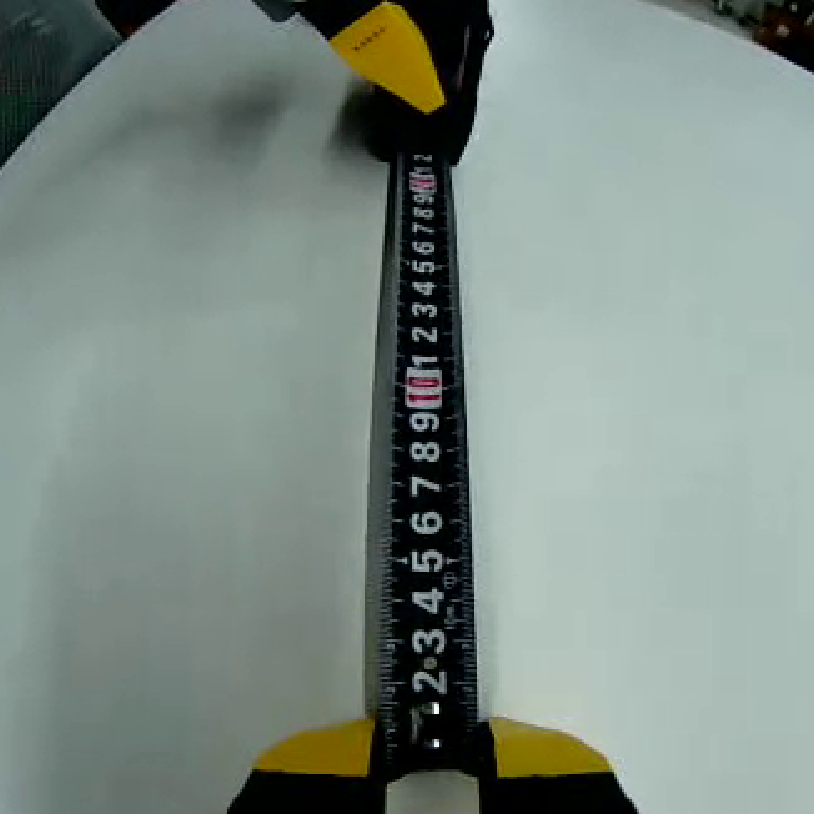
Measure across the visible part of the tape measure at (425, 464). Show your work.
True size ~ 2.1 cm
Endpoints: (388, 465), (468, 463)
Apparent size = sqrt((468 - 388)**2 + (465 - 463)**2) = 80 px
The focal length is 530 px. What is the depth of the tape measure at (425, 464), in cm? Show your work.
Distance from the camera = focal length * true size / apparent size = 530 * 2.1 / 80 = 13.9 cm
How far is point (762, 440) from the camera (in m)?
0.17
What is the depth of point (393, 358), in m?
0.15
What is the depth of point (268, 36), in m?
0.27
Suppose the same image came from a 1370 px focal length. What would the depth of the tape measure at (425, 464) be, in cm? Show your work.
Distance from the camera = focal length * true size / apparent size = 1370 * 2.1 / 80 = 36.0 cm
